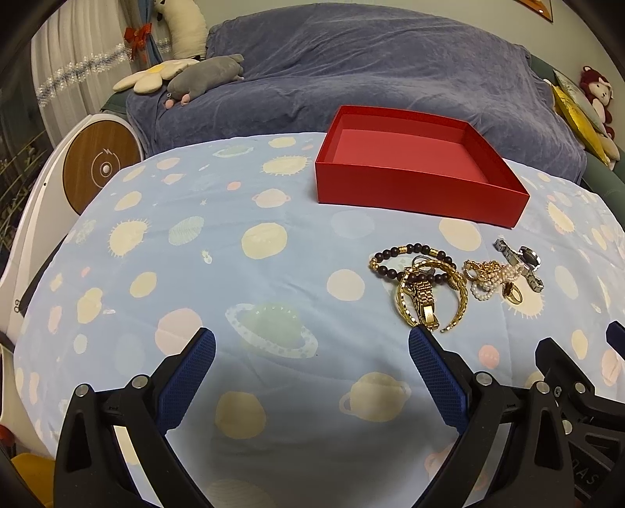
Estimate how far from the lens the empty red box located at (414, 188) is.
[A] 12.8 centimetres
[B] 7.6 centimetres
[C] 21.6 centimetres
C
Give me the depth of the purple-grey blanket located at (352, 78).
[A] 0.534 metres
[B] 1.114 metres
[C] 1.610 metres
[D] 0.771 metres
D
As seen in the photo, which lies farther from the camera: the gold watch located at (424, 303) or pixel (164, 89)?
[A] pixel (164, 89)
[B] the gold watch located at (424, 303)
A
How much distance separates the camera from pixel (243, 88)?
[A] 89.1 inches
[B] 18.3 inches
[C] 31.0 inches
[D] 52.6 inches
C
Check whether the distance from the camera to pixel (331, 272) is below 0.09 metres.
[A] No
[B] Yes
A
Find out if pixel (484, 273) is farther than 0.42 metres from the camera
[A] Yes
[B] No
B
